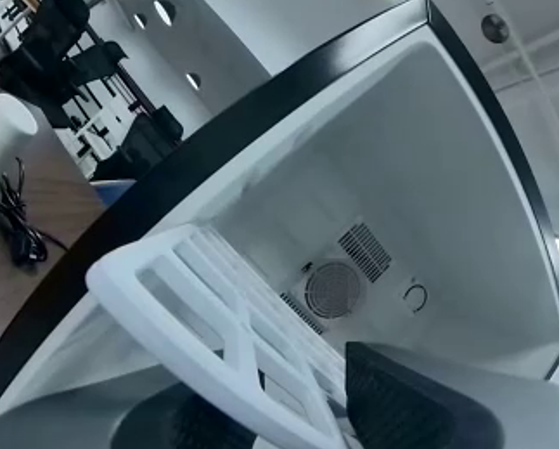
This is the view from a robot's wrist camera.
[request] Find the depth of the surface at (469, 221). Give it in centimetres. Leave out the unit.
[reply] 21.9
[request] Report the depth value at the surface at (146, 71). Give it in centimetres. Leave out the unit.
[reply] 351.3
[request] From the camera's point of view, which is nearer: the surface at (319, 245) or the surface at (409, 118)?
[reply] surface at (409, 118)
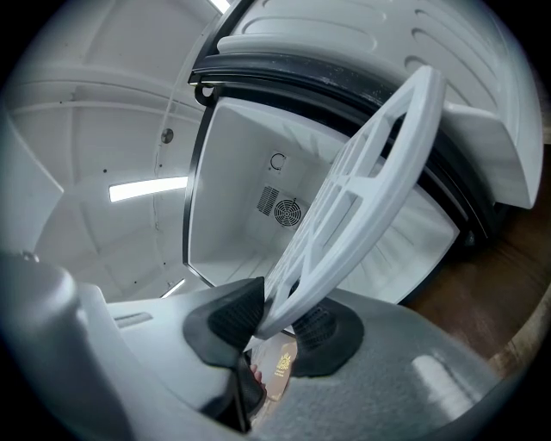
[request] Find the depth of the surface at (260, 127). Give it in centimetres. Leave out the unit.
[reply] 21.2
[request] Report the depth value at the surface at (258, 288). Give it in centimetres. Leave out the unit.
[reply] 9.0
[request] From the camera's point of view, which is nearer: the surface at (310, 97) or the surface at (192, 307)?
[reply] surface at (192, 307)
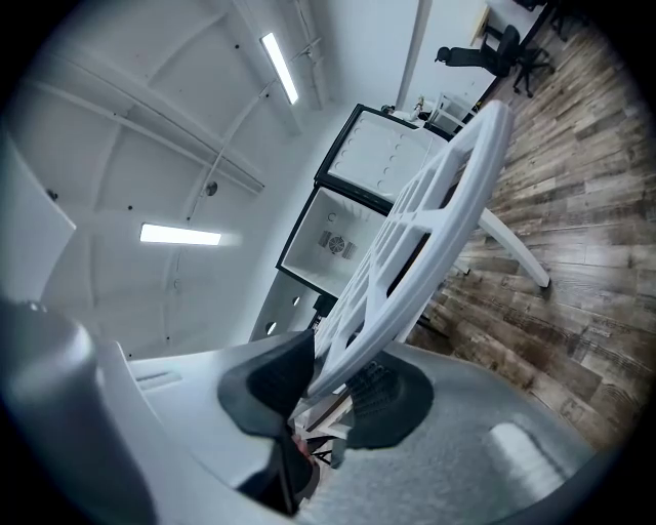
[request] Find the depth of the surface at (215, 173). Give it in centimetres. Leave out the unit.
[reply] 184.9
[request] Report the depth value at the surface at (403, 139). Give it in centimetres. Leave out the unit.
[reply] 49.9
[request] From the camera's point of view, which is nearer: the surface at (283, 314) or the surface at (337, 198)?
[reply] surface at (337, 198)
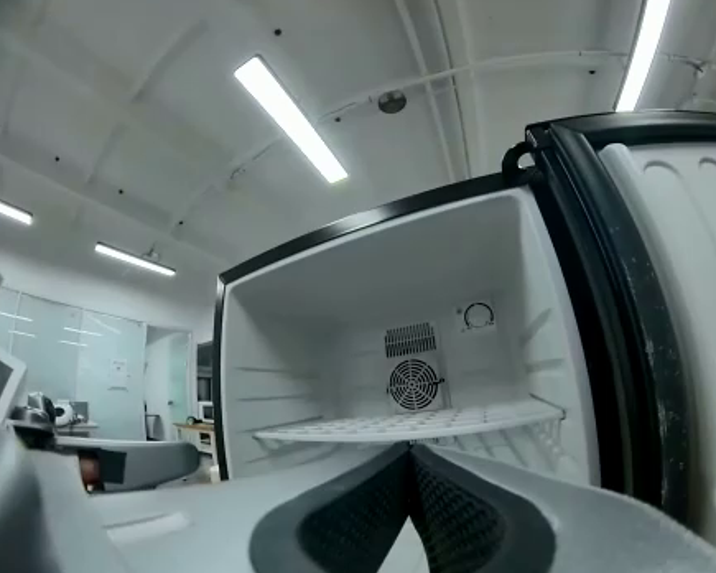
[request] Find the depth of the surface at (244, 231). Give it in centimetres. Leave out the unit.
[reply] 305.4
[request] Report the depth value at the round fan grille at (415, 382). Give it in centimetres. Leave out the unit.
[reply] 36.2
